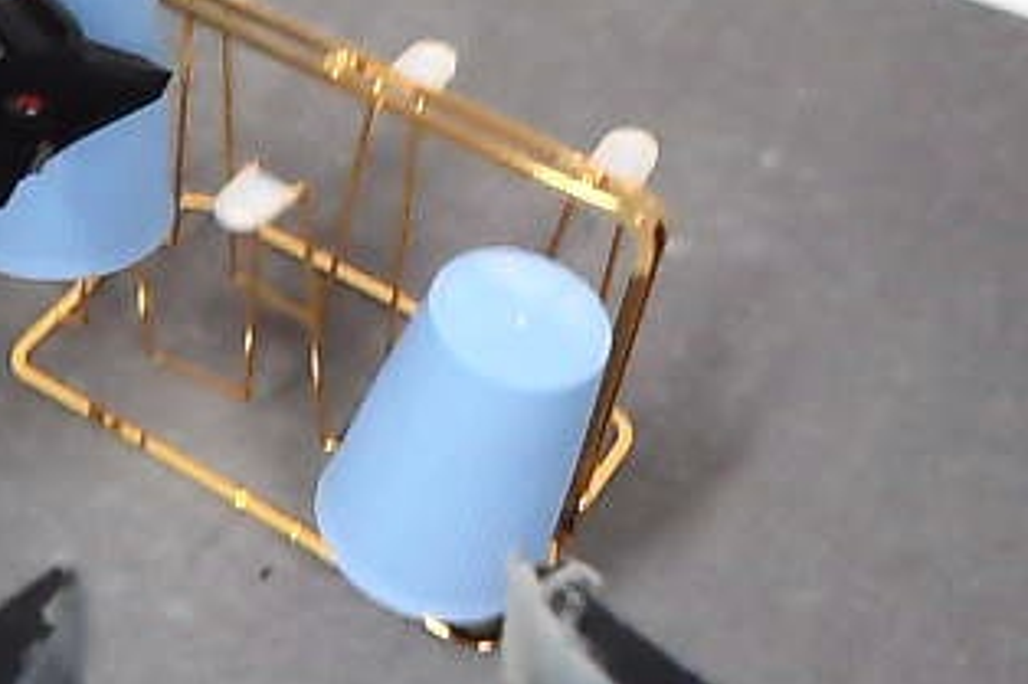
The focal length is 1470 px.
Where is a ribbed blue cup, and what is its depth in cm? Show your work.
Position in the image: (446, 479)
Opposite edges: (374, 383), (568, 486)
Apparent size = √((568 - 374)² + (486 - 383)²) = 220 px
Physical size ≈ 6.7 cm
Depth = focal length · physical size / apparent size = 1470 · 6.7 / 220 = 44.8 cm
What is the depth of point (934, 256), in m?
0.67
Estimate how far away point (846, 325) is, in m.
0.64
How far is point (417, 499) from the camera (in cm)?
45.5
